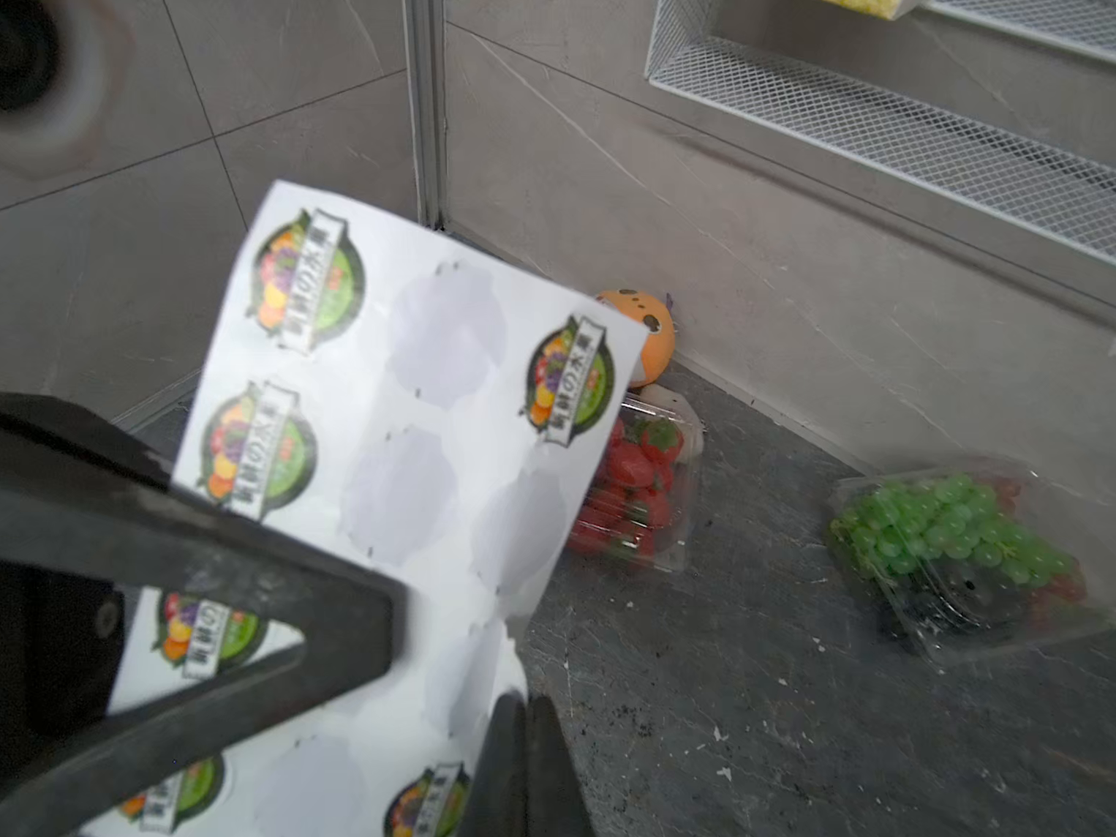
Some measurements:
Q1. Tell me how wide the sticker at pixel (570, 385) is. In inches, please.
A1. That'd be about 0.6 inches.

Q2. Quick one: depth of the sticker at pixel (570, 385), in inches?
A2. The depth is 3.5 inches.

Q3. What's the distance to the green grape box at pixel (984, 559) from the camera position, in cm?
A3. Around 40.7 centimetres.

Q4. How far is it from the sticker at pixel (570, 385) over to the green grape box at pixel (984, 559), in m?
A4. Straight line: 0.498 metres.

